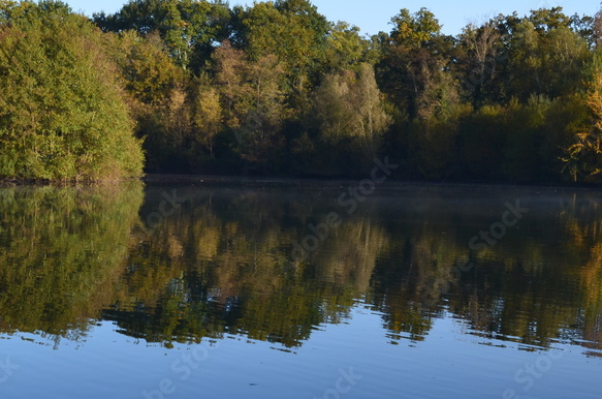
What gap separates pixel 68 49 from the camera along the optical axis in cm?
5437

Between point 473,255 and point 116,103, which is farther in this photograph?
point 116,103

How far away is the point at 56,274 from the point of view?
18017 mm

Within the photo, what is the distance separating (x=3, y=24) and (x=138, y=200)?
2681cm

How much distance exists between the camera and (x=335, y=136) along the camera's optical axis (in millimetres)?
77662

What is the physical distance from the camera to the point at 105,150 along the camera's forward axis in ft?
184

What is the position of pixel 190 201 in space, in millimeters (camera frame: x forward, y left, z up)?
(44950, 5272, -70)

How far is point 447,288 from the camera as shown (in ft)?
60.1

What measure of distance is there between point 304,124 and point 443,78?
12322mm

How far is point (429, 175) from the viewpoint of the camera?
7957 cm

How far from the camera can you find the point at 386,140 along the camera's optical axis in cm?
7979

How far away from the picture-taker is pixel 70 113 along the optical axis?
5368cm

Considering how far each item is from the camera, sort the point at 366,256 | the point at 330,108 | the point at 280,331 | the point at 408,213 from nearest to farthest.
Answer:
the point at 280,331 < the point at 366,256 < the point at 408,213 < the point at 330,108

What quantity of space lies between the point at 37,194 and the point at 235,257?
1075 inches

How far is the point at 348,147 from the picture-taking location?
7816 cm

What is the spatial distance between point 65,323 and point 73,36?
45131mm

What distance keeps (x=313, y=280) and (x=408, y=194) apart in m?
38.9

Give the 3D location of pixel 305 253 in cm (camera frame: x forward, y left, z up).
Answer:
(2357, -10, -135)

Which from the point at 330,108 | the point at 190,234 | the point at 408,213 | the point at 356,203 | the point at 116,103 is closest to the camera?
the point at 190,234

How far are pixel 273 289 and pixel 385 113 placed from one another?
2466 inches

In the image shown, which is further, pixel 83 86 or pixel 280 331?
pixel 83 86

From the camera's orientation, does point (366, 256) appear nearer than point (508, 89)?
Yes

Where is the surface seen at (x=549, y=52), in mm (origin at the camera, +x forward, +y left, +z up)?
(78256, -19778, 11699)
